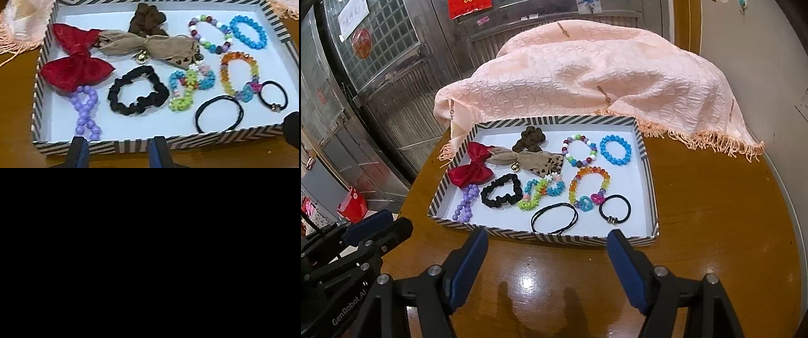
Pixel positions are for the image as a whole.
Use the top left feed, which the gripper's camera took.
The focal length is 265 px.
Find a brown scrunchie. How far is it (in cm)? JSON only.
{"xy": [148, 18], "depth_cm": 35.4}
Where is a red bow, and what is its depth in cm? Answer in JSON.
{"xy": [77, 63], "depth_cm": 30.9}
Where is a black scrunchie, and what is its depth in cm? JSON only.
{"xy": [139, 91], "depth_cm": 30.8}
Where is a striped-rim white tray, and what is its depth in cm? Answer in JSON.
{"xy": [298, 63], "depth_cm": 29.5}
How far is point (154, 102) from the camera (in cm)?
28.2
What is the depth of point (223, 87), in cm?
30.8
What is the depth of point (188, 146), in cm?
25.5
